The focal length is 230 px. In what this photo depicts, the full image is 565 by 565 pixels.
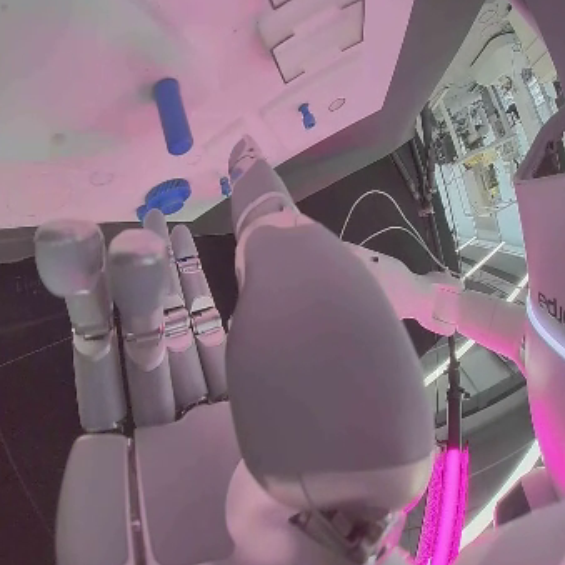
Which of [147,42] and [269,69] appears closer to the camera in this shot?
[147,42]

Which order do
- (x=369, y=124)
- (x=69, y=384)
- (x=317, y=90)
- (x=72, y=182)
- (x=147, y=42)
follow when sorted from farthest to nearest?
(x=69, y=384), (x=369, y=124), (x=317, y=90), (x=72, y=182), (x=147, y=42)

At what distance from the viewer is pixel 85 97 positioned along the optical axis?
81 mm

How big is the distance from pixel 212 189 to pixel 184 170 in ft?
0.298

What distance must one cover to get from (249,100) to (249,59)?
0.142 feet

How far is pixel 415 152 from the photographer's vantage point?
0.679 meters

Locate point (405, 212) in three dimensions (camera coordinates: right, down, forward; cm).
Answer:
(43.4, -18.7, 70.9)

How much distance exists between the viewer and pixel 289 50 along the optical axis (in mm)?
115

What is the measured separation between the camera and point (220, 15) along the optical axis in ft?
0.291

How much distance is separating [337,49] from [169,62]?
11.9 centimetres

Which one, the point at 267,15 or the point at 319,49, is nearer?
the point at 267,15

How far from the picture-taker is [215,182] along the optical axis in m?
0.305

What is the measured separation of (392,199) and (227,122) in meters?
0.667

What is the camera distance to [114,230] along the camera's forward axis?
0.272 metres

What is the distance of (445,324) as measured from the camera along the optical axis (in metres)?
0.440

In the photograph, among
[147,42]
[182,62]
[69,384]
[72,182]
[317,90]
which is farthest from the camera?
[69,384]

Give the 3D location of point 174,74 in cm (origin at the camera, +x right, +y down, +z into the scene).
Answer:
(-6.8, -11.1, 11.0)

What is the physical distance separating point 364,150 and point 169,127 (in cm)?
50.4

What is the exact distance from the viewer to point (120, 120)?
116 millimetres

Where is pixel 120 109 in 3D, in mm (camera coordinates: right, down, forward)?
(-108, -95, 107)

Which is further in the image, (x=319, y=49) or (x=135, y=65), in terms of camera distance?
(x=319, y=49)

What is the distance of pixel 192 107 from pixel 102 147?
7.8cm

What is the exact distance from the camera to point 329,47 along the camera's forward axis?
0.406ft
